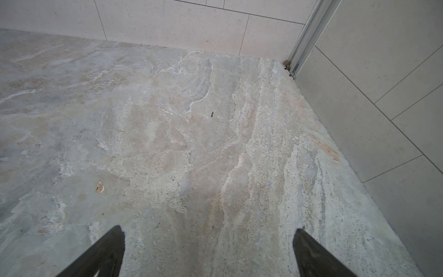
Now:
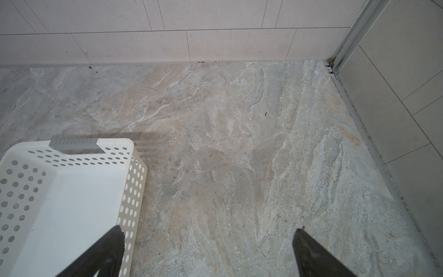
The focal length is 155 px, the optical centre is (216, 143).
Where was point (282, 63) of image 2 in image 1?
[235, 58]
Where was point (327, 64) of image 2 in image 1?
[283, 66]
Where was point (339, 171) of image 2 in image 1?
[323, 201]
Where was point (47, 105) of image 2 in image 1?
out of view
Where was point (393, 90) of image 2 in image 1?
[361, 91]
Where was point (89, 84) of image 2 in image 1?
out of view
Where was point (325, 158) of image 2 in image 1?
[301, 181]
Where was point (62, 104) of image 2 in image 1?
out of view
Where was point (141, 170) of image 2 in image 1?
out of view
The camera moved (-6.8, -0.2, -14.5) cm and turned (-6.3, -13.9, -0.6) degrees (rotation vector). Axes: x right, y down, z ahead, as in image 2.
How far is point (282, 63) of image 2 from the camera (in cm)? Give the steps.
Match in image 1: (235, 58)
Lens distortion: small, but non-square pixels can throw off triangulation
Estimated depth ≈ 47.2 cm
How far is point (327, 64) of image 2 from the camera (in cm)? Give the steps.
Match in image 1: (283, 66)
Lens distortion: small, but non-square pixels can throw off triangulation
Estimated depth ≈ 49.0 cm
